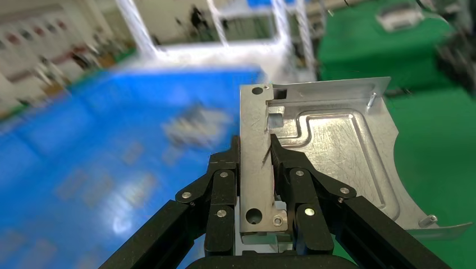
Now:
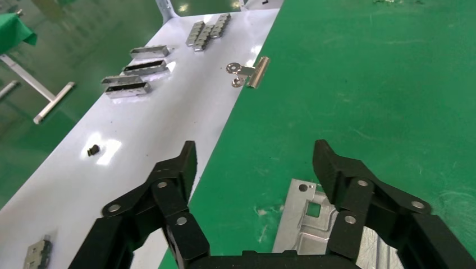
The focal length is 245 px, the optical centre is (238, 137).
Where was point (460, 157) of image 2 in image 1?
out of view
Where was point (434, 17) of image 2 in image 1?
[433, 188]
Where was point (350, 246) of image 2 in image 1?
on the gripper
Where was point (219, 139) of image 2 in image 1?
out of view
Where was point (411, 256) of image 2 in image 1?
on the gripper
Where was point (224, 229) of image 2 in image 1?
out of view
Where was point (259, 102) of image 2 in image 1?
out of view
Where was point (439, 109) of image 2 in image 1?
out of view
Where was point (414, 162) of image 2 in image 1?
out of view
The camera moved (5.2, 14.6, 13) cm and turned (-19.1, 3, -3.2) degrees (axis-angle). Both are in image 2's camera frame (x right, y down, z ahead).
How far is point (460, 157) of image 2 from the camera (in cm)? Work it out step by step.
In image 1: out of view, so can't triangulate
Depth: about 24.1 cm
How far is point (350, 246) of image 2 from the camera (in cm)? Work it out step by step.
In image 1: it moves with the camera, so can't triangulate
Depth: about 7.9 cm
